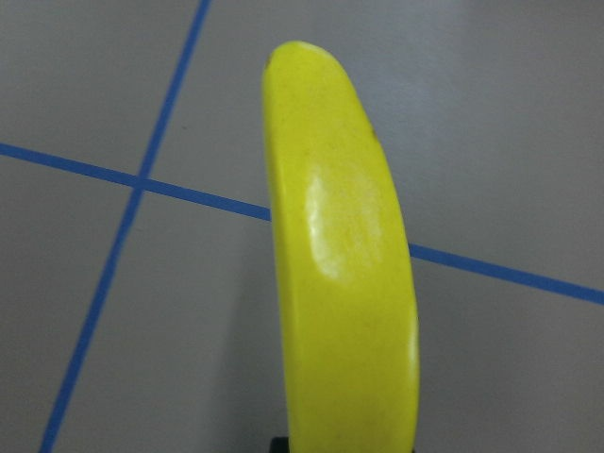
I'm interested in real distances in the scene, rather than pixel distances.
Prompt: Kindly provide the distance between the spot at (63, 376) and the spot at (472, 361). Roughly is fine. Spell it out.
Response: thirteen inches

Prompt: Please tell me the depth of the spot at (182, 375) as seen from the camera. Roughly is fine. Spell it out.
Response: fourteen inches

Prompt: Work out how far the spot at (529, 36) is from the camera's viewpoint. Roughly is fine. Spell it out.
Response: fifteen inches

